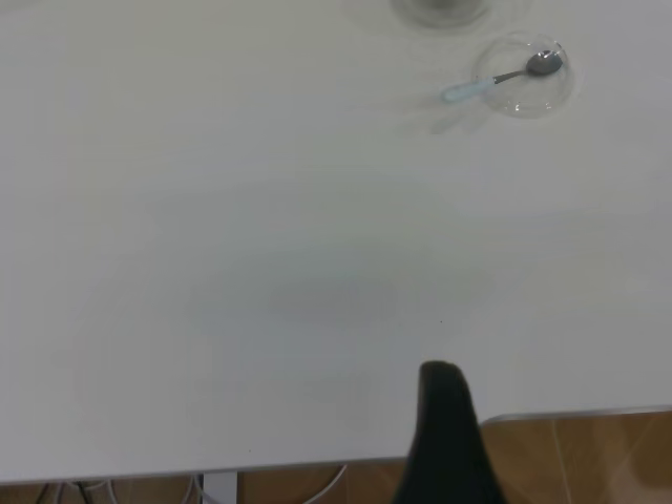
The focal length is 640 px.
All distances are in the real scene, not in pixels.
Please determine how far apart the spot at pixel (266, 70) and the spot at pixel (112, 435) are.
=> around 13.4 in
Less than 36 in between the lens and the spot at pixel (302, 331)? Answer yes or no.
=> yes
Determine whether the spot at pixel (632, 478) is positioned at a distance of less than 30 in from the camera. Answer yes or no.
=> no
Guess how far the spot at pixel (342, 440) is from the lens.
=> around 17.9 in
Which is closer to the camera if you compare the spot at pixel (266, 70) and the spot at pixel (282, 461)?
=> the spot at pixel (282, 461)
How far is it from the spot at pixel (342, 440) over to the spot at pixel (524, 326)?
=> around 6.4 in
